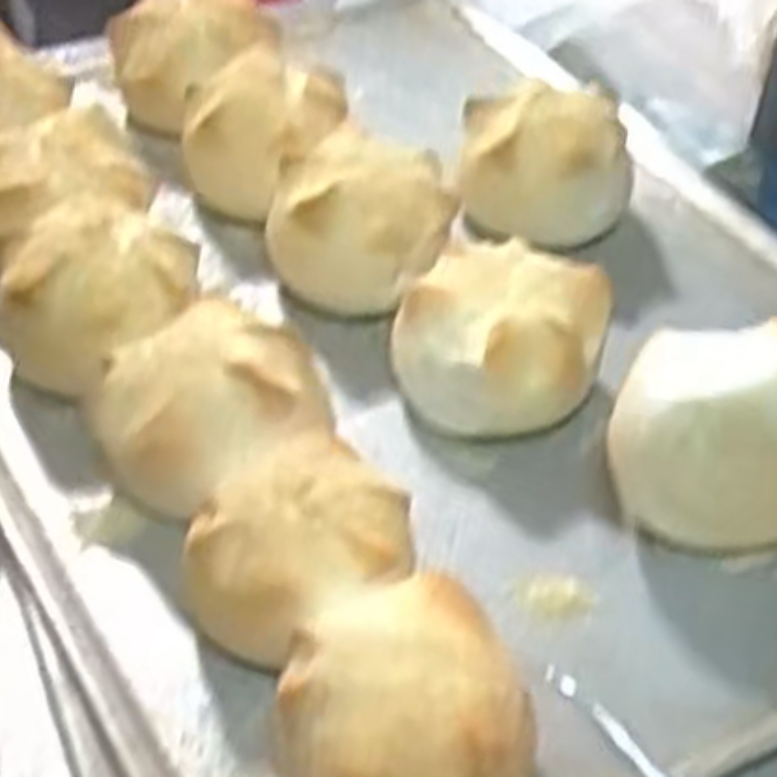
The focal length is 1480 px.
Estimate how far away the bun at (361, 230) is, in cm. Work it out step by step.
Edge pixels: (391, 139), (323, 311)
True size: about 7.1 cm
Size in pixels = sqrt((391 - 323)^2 + (311 - 139)^2) = 185 px
Distance = focal length * true size / size in pixels = 1480 * 7.1 / 185 = 56.8 cm
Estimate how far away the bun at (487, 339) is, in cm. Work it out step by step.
Edge pixels: (390, 336), (606, 336)
True size: about 7.7 cm
Size in pixels = 606 - 390 = 216 px
Distance = focal length * true size / size in pixels = 1480 * 7.7 / 216 = 52.8 cm
